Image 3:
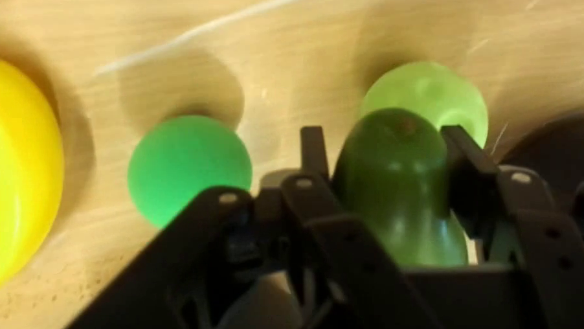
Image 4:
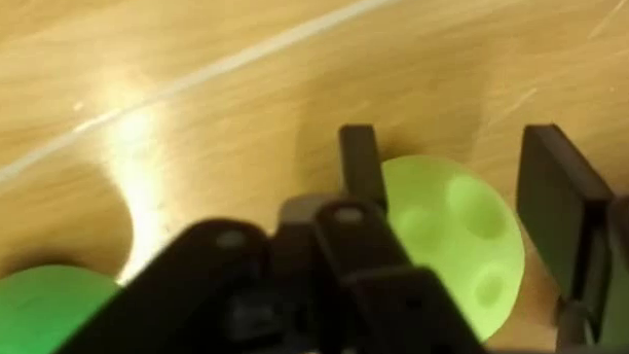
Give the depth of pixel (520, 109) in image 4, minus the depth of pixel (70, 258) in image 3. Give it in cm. -6.8 cm
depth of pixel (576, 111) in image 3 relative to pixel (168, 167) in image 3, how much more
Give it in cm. 7.0 cm
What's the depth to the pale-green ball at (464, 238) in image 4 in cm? 19.0 cm
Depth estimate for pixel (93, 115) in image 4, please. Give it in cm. 20.0 cm
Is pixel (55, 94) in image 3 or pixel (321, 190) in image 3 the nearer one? pixel (321, 190) in image 3
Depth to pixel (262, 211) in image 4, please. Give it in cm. 23.4 cm
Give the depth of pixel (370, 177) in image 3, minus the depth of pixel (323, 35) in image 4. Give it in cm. -6.4 cm
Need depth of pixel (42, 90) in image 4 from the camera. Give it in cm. 19.2 cm
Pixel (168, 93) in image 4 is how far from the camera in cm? 20.2 cm
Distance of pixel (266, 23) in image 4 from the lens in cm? 19.7 cm
